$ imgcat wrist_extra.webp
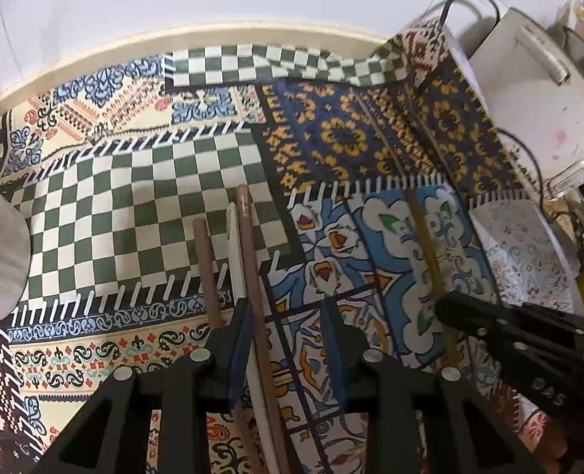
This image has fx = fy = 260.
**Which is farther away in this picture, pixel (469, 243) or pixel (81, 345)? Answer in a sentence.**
I'd go with pixel (469, 243).

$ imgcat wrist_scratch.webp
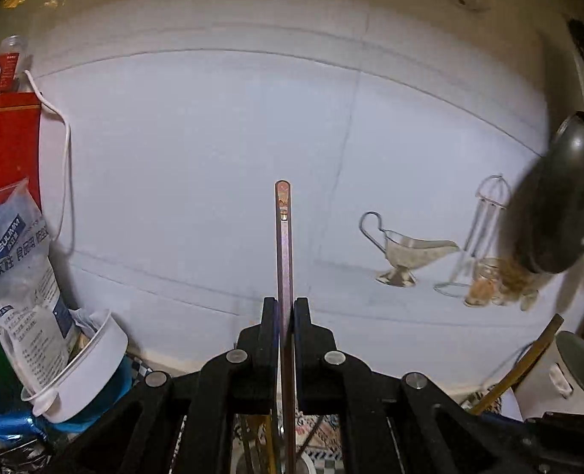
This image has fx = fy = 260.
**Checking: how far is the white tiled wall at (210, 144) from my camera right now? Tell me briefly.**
23.7 centimeters from the camera.

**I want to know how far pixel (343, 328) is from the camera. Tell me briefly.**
Around 31.3 centimeters.

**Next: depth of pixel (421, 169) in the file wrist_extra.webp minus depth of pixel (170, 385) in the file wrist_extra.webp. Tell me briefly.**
Roughly 15.5 centimeters farther from the camera.

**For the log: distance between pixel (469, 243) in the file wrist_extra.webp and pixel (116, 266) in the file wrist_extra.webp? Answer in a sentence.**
I'd say 27.2 centimeters.

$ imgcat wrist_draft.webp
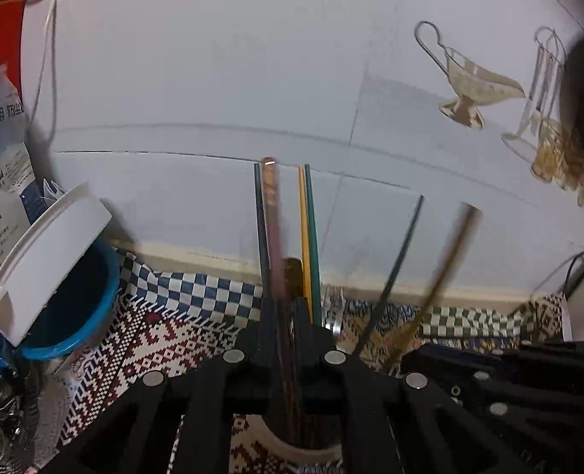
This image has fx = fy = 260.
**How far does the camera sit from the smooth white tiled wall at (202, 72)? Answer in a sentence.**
The camera is 17.9 centimeters from the smooth white tiled wall at (202, 72).

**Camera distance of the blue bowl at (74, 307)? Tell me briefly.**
Looks like 20.7 centimeters.

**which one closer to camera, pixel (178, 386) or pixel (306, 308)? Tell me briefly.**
Going with pixel (178, 386).

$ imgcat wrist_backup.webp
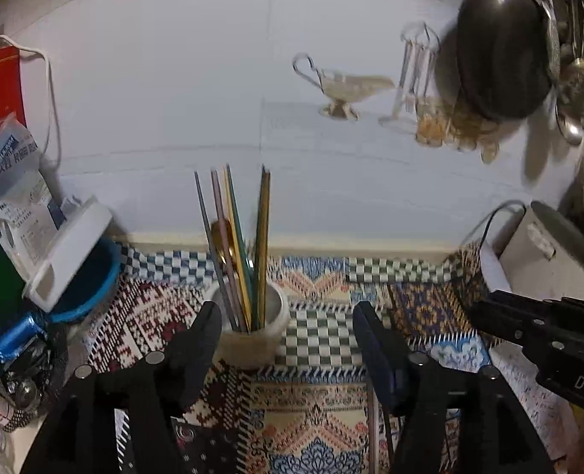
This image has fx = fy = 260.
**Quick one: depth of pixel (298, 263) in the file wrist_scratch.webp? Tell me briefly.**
Estimated at 28.1 centimeters.

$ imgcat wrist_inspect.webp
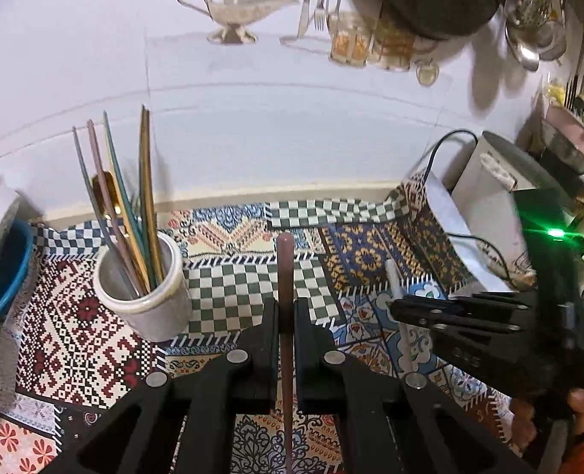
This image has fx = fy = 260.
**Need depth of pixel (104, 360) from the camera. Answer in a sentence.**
It's roughly 21.4 centimeters from the lens.

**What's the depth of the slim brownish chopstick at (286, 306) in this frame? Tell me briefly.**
Somewhere near 11.2 centimeters.

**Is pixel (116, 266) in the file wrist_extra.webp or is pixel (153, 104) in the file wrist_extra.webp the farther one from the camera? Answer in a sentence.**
It's pixel (153, 104) in the file wrist_extra.webp.

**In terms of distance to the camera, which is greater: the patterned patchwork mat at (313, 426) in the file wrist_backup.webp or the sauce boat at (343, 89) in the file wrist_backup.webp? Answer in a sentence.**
The sauce boat is more distant.

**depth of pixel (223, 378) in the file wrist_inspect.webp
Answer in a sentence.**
It's about 6.6 centimeters away.

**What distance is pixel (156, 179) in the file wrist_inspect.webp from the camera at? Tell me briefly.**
Around 33.0 centimeters.

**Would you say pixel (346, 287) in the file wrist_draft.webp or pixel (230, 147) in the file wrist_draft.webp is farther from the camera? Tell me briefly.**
Pixel (346, 287) in the file wrist_draft.webp.

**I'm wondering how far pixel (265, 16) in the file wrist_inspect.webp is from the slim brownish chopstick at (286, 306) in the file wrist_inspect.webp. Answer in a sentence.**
The distance is about 29.4 centimeters.

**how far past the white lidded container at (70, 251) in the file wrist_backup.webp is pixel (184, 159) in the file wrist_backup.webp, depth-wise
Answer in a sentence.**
Pixel (184, 159) in the file wrist_backup.webp is 11.3 centimeters farther back.

